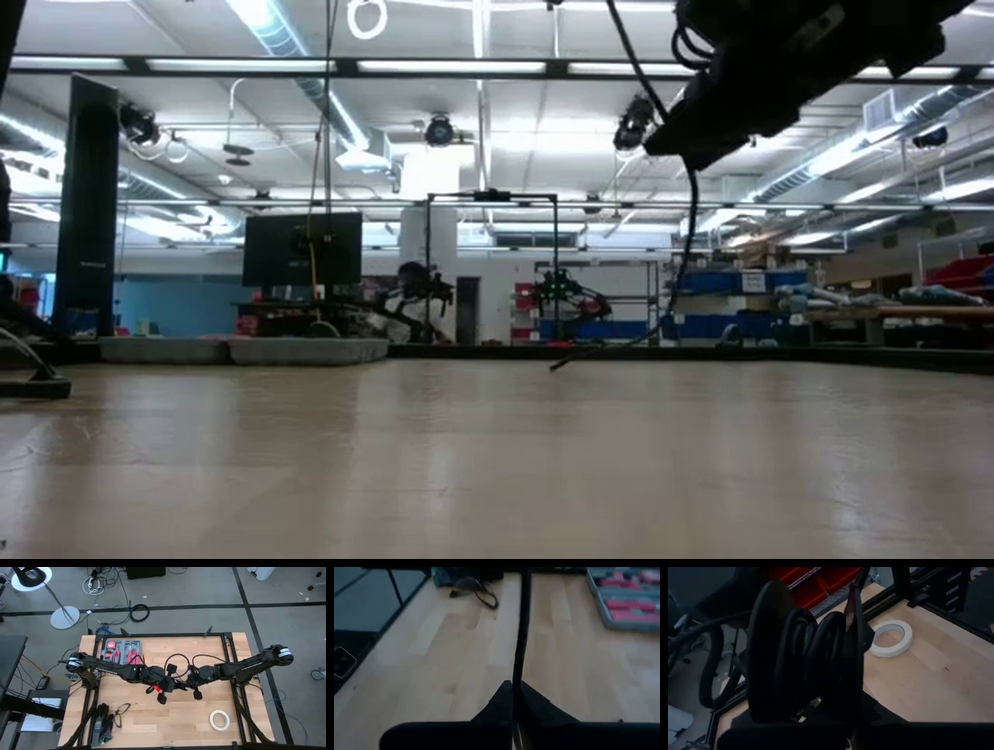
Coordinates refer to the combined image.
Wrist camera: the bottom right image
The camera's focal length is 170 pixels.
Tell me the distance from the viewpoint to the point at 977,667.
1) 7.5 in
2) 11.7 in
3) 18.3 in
2)
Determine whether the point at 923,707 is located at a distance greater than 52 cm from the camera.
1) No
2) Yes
1)
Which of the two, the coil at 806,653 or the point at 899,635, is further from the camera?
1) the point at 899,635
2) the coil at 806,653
1)
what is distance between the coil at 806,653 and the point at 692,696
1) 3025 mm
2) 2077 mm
1)
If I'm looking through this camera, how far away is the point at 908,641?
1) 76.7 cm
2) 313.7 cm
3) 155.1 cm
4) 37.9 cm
4)
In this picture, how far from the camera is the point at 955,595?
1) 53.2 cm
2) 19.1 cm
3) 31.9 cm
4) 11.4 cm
1)
